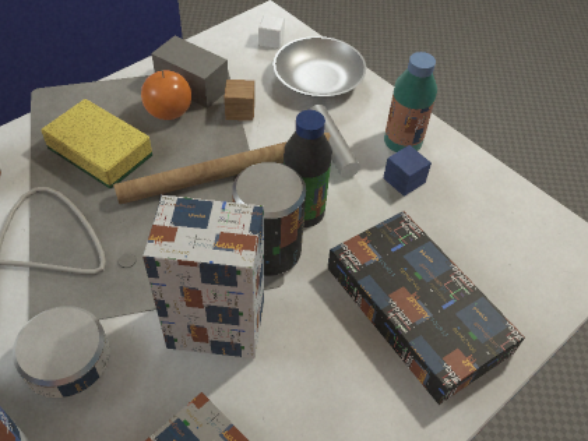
How far is the bottle @ (310, 162) from where the picture was taken? A rough figure will do.
=> The bottle @ (310, 162) sits about 666 millimeters away.
How far is the block @ (271, 31) from where the picture was taken? A rough figure will do.
=> The block @ (271, 31) sits about 932 millimeters away.
How far is the point at (222, 161) from where the picture was taken? A rough figure will do.
=> The point at (222, 161) sits about 772 millimeters away.
How far is the point at (363, 21) from where the picture was taken? A rough figure will do.
=> The point at (363, 21) sits about 2213 millimeters away.
How far is the point at (122, 127) from where the picture was taken? A rough figure will do.
=> The point at (122, 127) sits about 790 millimeters away.
